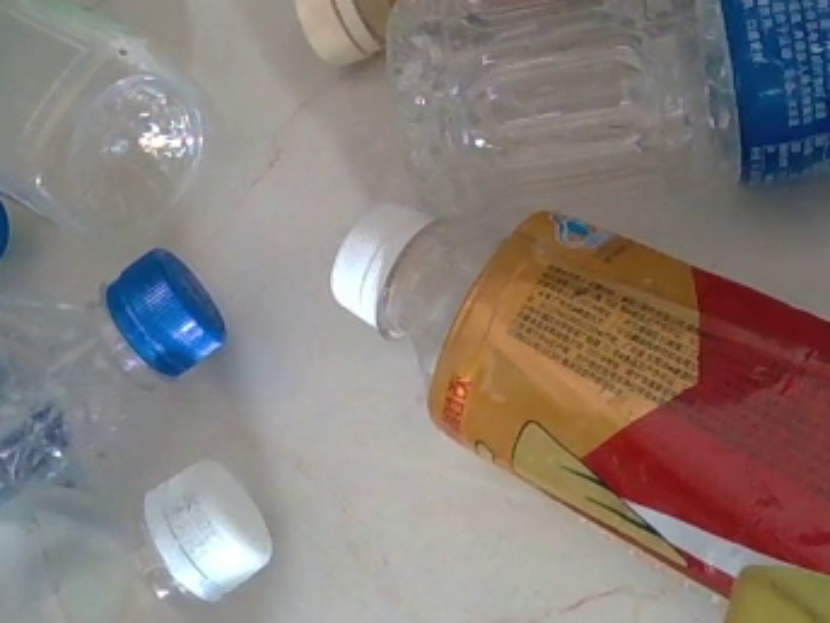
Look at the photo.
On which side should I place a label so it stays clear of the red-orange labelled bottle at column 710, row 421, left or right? left
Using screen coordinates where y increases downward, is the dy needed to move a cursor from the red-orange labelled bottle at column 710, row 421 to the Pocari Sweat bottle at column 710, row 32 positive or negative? negative
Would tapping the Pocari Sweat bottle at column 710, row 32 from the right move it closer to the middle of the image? yes
